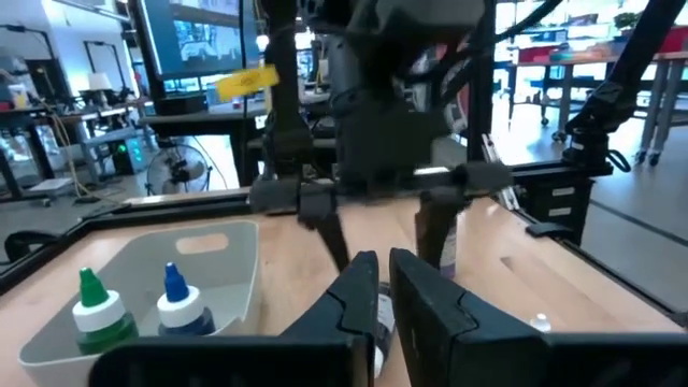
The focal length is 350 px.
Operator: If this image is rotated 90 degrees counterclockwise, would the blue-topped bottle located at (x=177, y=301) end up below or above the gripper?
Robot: Below
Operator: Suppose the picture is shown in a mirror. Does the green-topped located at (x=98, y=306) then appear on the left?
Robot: No
